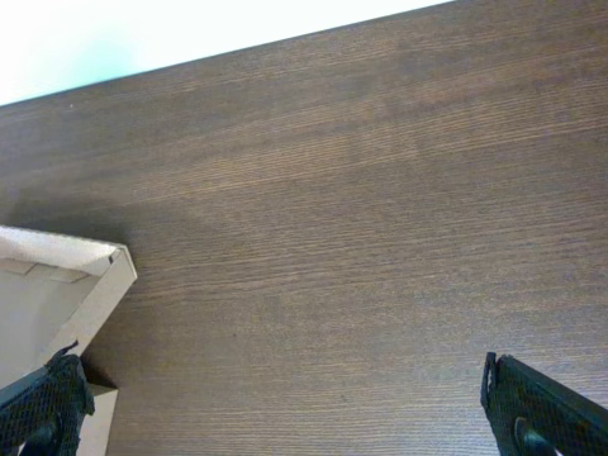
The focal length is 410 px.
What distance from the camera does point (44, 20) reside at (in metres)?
0.352

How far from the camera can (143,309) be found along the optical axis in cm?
38.8

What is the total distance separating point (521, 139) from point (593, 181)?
2.52 inches

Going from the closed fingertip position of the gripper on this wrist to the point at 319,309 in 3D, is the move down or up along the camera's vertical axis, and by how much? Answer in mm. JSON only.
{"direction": "down", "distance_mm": 36}

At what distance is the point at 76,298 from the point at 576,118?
46.0 centimetres

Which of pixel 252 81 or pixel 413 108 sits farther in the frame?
pixel 252 81

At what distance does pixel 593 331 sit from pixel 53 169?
0.530 m

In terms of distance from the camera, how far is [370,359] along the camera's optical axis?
343 millimetres

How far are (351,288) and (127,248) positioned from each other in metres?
0.208

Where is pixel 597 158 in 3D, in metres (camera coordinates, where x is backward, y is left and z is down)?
(-0.342, -0.239, -0.056)

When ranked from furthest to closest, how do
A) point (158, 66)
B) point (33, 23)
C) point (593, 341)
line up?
point (158, 66) > point (33, 23) > point (593, 341)

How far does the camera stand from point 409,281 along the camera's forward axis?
349 mm

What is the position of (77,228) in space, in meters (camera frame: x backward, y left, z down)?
(-0.420, 0.237, 0.001)

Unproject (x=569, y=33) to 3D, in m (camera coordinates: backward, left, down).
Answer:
(-0.365, -0.232, -0.170)

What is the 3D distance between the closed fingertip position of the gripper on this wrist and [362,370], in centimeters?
26.6

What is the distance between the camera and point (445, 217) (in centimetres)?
35.4

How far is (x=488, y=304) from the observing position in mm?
335

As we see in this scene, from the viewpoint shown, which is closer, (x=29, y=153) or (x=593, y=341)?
(x=593, y=341)

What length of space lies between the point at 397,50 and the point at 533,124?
14.0cm

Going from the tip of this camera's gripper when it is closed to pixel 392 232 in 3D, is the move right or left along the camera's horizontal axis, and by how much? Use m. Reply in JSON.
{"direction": "right", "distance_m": 0.080}

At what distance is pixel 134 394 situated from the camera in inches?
14.71

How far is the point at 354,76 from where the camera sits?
0.394 meters

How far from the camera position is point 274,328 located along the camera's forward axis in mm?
362

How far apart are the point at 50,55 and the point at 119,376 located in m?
0.324

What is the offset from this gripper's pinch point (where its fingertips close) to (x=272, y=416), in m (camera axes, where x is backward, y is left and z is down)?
(-0.253, 0.023, 0.125)

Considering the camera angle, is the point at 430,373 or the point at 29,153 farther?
the point at 29,153

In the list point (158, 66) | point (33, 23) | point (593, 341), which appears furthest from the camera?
point (158, 66)
